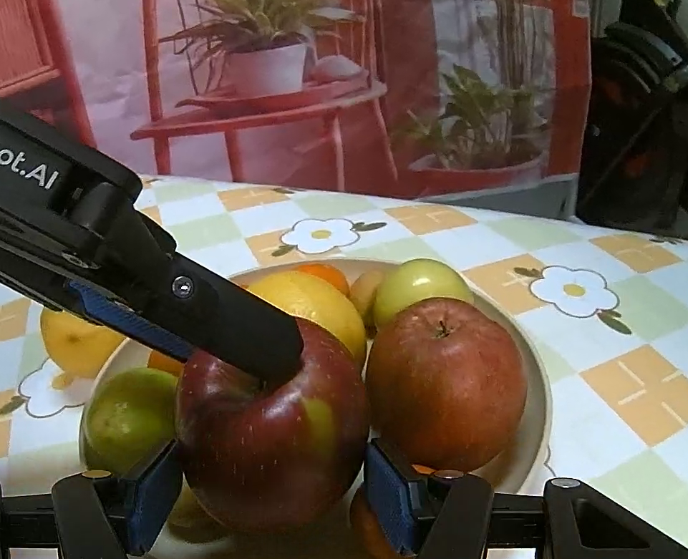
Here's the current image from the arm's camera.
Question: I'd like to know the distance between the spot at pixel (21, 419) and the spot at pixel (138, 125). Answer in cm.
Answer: 70.8 centimeters

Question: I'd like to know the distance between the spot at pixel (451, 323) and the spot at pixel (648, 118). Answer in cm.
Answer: 110.0 centimeters

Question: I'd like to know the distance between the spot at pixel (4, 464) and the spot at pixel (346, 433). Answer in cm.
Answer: 19.1 centimeters

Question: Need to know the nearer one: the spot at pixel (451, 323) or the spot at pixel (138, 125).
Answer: The spot at pixel (451, 323)

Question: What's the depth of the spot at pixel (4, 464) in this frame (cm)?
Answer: 21.1 centimeters

